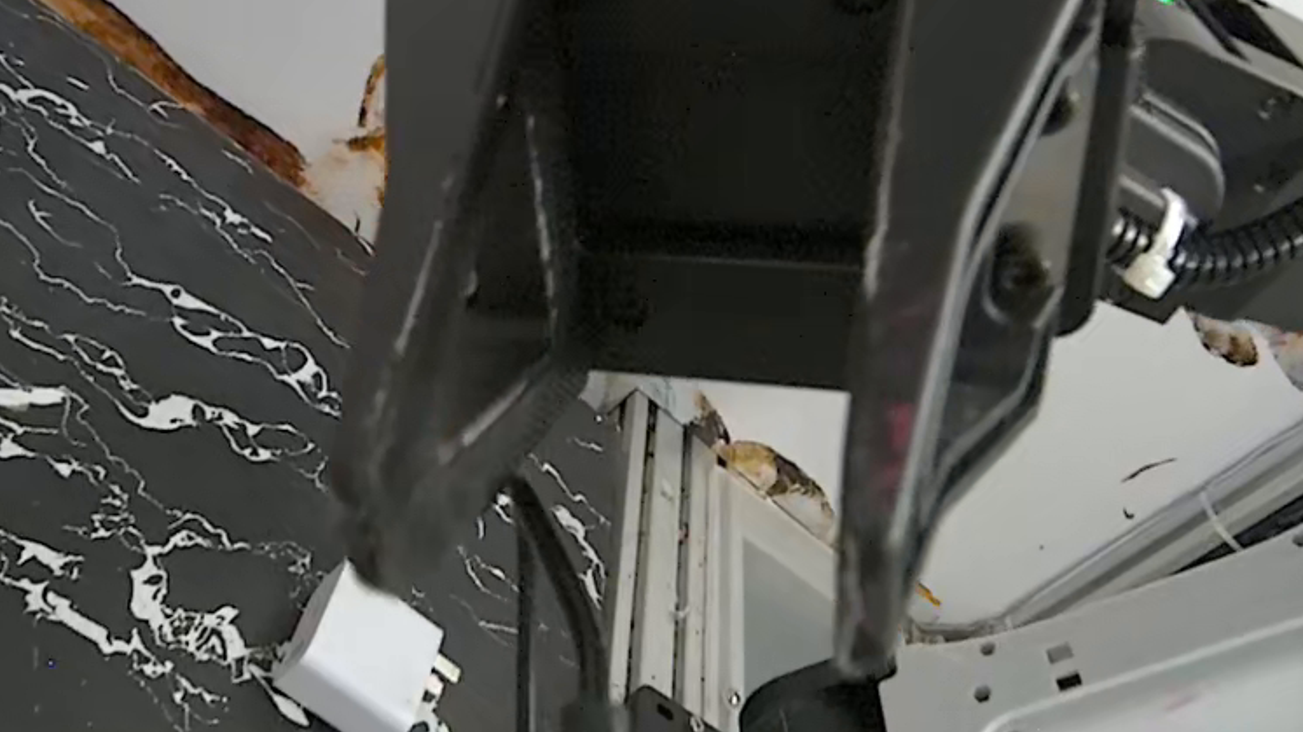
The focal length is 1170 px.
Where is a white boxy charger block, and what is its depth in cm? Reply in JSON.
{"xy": [362, 666], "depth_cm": 45.0}
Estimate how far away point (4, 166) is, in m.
0.519
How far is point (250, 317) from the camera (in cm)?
56.7
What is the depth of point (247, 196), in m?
0.616
